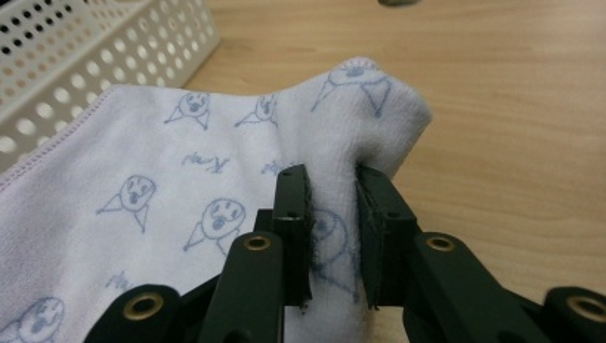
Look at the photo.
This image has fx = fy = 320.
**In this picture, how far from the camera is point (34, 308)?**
0.101 m.

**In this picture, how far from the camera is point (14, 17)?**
0.335 m.

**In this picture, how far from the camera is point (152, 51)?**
0.267 m.

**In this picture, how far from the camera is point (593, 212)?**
0.159 m.

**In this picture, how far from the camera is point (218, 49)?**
0.347 m.

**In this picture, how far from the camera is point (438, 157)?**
0.199 m.

